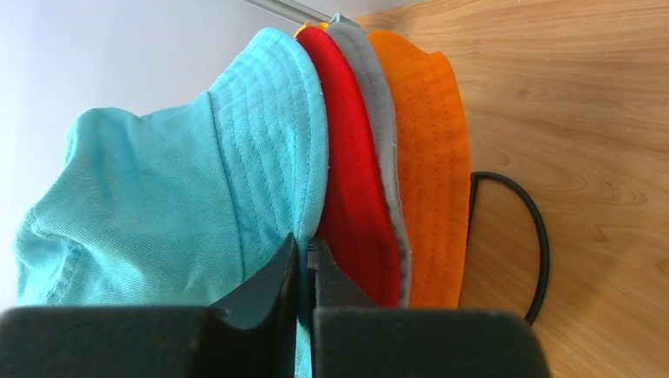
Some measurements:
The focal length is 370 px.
Give me the depth of the spot at pixel [142, 229].
14.7 cm

Looking at this photo, is the spot at pixel [112, 262] or the spot at pixel [550, 271] farther from where the picture was taken?
the spot at pixel [550, 271]

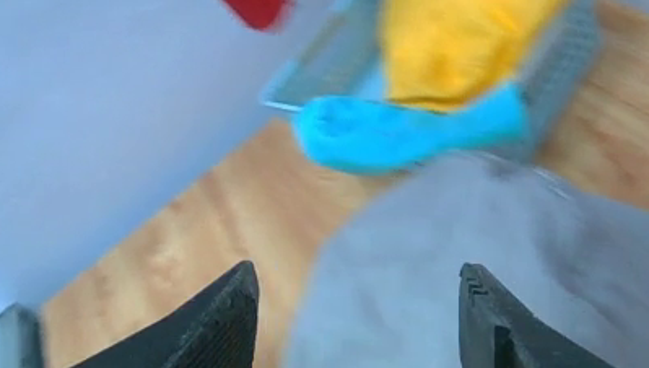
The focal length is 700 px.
Give me the depth of the spot at pixel [643, 329].
24.5 cm

Looking at this photo, is the spot at pixel [648, 105] or the spot at pixel [287, 157] farther from where the picture was taken?
the spot at pixel [287, 157]

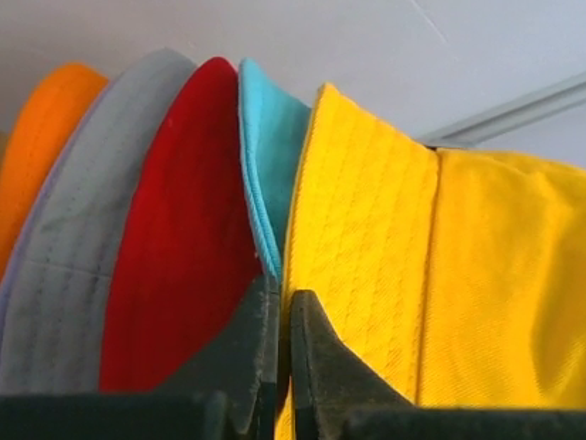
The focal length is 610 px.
Give me the depth of the spot at pixel [542, 57].
60.6 cm

Looking at this photo, is the spot at pixel [280, 68] or the spot at pixel [446, 95] farther from where the picture was taken?
the spot at pixel [446, 95]

